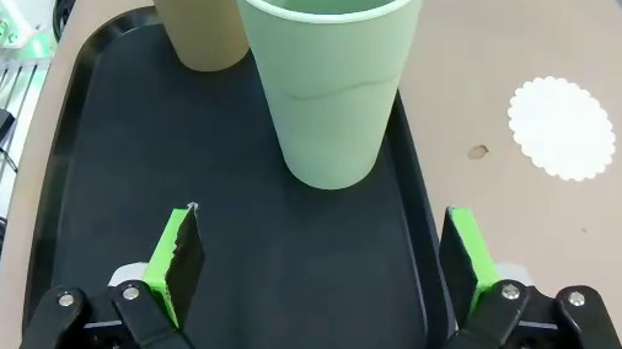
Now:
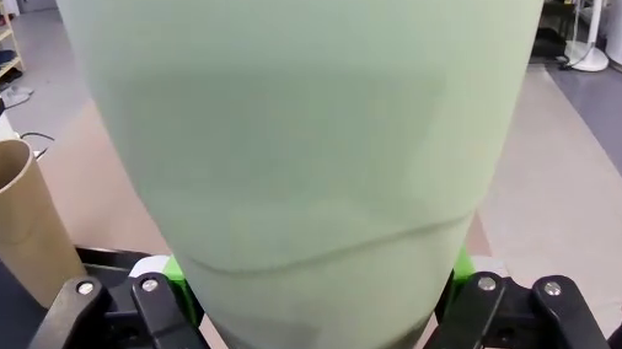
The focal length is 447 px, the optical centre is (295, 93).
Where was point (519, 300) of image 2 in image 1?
on the gripper
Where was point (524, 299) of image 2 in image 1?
on the gripper
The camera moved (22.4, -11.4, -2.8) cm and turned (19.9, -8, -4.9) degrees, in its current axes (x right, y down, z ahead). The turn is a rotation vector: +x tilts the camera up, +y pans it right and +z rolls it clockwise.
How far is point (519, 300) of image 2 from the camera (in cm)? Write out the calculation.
In image 1: it moves with the camera, so can't triangulate
Estimated depth: about 8.6 cm
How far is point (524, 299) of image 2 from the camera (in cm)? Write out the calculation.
In image 1: it moves with the camera, so can't triangulate
Estimated depth: about 8.7 cm
